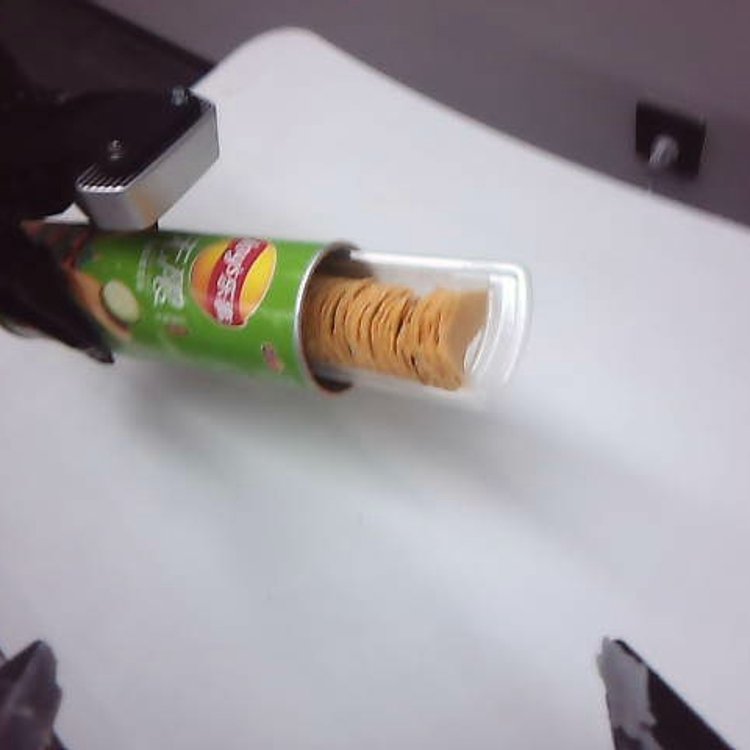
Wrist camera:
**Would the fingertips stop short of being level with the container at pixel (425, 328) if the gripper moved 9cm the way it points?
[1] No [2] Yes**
[2]

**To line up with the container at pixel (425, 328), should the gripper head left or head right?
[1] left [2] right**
[2]

